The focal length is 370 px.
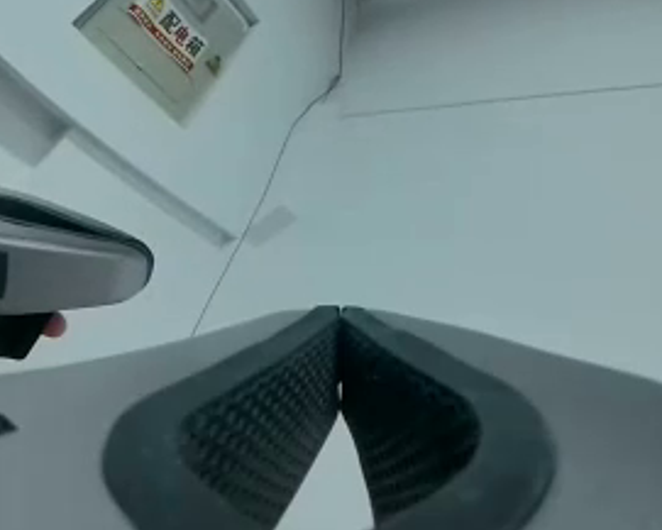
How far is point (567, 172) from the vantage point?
2.938ft

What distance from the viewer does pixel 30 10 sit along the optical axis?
2.043 feet

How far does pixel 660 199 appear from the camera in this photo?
0.736 meters

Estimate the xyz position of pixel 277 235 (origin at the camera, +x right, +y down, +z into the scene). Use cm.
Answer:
(-19.8, -10.3, 138.0)

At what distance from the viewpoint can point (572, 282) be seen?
2.680ft

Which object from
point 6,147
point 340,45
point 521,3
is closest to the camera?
point 6,147

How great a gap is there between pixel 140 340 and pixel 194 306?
0.212m

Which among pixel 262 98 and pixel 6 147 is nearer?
pixel 6 147

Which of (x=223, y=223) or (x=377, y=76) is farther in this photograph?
(x=377, y=76)

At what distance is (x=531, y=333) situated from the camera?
83.7 cm

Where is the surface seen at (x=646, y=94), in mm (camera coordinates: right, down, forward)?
(950, -423, 809)

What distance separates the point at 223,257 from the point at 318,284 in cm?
38.4

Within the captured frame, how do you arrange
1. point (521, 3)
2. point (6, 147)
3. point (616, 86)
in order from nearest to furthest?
point (6, 147), point (616, 86), point (521, 3)

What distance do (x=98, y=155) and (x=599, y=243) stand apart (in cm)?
133.8

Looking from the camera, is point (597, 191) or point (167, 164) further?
point (167, 164)

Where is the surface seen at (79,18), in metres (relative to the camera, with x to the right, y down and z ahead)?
(-0.709, -0.603, 0.733)

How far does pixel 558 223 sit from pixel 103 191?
4.074ft

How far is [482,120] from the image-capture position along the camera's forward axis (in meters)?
1.097

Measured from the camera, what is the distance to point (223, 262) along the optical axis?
134.9cm

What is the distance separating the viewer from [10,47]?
2.040 ft

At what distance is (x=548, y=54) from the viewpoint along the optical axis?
103.3cm

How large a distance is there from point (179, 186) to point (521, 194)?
3.324 ft

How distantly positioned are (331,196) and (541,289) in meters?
0.755
